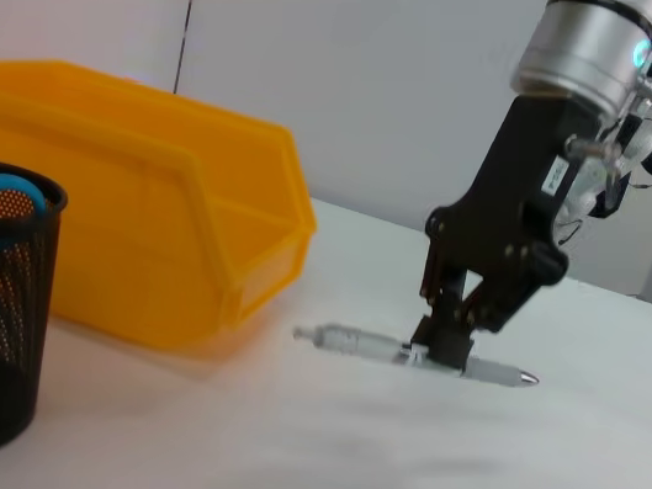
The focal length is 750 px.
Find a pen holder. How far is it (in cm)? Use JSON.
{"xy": [4, 296], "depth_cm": 29.4}
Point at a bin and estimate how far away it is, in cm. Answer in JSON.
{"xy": [128, 234], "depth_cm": 40.0}
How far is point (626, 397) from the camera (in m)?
0.52
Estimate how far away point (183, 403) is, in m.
0.38
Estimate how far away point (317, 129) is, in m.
0.82
